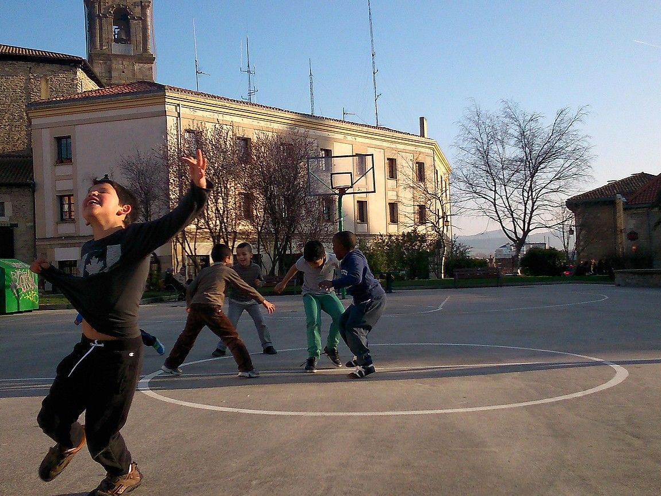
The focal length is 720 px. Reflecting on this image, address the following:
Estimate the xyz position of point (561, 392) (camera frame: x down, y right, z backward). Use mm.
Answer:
(1454, 2321, -7297)

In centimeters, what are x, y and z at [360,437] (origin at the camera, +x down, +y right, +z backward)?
(146, 23, -553)

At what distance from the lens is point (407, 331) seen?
14361 mm

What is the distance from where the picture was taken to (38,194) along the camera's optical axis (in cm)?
4514

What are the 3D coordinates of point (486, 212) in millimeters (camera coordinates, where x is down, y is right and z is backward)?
(-2442, 10780, -49902)

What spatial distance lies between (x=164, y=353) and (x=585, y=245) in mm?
52512

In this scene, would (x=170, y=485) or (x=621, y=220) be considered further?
(x=621, y=220)

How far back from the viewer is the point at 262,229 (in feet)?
141

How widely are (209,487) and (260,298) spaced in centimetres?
448

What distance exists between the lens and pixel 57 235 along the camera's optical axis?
147 feet

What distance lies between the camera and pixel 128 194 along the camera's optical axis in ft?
15.1

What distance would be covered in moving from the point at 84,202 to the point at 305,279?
17.2ft

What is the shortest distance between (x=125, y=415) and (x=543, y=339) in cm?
946

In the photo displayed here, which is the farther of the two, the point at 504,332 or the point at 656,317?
the point at 656,317

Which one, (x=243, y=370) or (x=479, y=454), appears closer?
(x=479, y=454)

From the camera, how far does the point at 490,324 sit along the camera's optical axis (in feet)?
50.5

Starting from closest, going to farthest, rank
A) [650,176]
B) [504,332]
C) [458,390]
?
[458,390] < [504,332] < [650,176]

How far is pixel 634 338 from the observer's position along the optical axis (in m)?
12.1

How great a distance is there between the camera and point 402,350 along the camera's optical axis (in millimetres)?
11194

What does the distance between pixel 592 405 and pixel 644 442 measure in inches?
53.7

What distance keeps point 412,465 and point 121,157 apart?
42057 millimetres

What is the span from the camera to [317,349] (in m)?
9.13

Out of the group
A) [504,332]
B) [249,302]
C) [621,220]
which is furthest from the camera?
[621,220]
